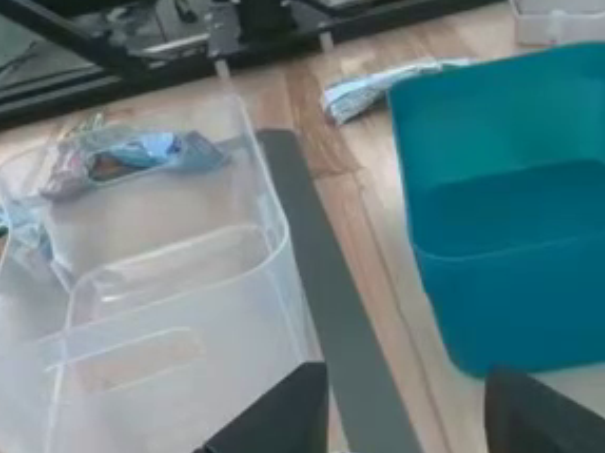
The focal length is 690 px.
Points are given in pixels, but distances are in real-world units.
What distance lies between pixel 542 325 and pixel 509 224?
0.389ft

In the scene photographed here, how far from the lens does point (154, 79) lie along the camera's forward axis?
2.405ft

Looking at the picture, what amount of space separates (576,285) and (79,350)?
17.4cm

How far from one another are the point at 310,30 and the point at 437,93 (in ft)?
1.10

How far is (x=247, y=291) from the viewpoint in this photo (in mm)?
233

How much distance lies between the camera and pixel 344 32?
2.317ft

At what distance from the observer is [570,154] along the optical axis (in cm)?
39.6

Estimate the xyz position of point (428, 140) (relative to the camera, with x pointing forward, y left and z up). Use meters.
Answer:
(0.398, -0.074, 0.050)

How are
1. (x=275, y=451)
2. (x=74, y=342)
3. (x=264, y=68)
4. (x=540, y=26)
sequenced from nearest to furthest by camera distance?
(x=275, y=451) → (x=74, y=342) → (x=540, y=26) → (x=264, y=68)

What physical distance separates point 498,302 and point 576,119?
18.7 centimetres

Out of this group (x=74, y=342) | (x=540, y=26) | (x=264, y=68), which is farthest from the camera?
(x=264, y=68)

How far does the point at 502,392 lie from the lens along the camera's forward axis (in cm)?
9.4

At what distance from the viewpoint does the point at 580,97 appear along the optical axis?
38.0 centimetres

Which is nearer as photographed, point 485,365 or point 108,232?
point 485,365

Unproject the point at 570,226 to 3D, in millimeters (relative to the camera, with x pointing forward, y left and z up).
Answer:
(347, -139, 0)

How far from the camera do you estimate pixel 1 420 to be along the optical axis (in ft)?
0.80

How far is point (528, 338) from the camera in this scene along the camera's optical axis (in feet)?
0.84

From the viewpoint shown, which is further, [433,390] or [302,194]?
[302,194]

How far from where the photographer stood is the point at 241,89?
66.2cm

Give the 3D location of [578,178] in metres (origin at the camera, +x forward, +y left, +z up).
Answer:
(0.382, -0.157, 0.027)

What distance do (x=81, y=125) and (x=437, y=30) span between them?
361 millimetres

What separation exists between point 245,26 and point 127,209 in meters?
0.33

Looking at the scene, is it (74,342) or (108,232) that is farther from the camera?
(108,232)
